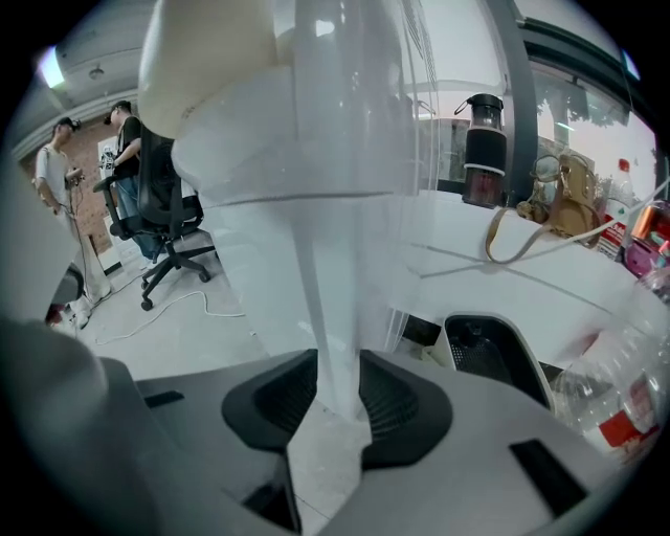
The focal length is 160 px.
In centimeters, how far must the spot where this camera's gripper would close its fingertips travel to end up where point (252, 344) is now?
45.3

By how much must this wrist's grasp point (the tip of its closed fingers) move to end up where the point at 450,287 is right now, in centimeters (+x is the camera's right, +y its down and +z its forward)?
(25.5, -1.4, 19.8)

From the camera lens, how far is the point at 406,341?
0.422 metres

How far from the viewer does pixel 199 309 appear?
567 mm

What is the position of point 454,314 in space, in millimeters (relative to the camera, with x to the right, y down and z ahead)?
(229, 88, 263)

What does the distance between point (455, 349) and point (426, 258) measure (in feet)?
0.664

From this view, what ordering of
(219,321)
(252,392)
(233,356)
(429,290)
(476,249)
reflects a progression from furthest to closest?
(219,321) → (233,356) → (429,290) → (476,249) → (252,392)

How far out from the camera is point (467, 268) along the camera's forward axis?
0.882 feet

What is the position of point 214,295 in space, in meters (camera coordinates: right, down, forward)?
(-0.604, 0.127, 0.649)

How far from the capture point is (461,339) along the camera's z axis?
0.263 m

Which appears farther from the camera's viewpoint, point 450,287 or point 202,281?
point 202,281

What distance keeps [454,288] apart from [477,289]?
1.96 inches

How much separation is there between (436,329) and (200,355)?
28.15 inches

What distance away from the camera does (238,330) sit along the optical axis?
479 millimetres

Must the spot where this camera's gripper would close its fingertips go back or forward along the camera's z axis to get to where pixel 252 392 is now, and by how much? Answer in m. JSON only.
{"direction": "back", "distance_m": 0.059}

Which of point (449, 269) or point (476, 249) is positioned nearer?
point (476, 249)

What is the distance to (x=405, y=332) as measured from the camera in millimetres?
424

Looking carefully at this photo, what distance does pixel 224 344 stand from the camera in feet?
1.390

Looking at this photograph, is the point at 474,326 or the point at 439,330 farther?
the point at 439,330

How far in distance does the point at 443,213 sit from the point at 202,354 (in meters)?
0.764

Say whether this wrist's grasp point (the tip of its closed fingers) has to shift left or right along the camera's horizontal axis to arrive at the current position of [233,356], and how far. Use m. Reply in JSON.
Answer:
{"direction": "left", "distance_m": 0.308}

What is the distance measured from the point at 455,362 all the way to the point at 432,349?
0.184 ft

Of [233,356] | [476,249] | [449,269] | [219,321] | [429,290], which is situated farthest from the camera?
[219,321]

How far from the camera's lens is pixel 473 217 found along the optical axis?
0.233 meters

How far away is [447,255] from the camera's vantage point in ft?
0.937

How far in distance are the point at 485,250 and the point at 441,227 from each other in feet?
0.321

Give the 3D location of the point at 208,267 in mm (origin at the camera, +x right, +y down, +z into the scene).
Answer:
(-889, -15, 910)
